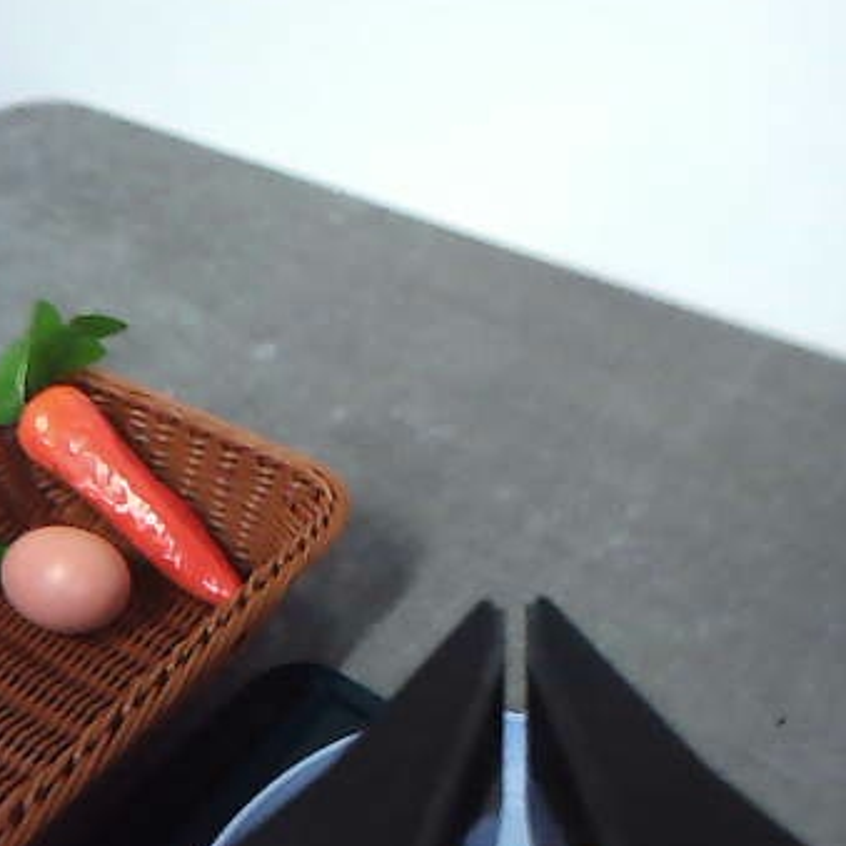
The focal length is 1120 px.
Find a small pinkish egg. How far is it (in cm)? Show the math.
Pixel: (66, 577)
Edges: (66, 527), (66, 632)
Apparent span = 632 - 527 = 105 px
True span: about 4.4 cm
Depth = focal length * true span / apparent span = 1120 * 4.4 / 105 = 46.9 cm
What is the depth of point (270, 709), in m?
0.469
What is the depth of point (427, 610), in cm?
52.6
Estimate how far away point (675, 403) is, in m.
0.665
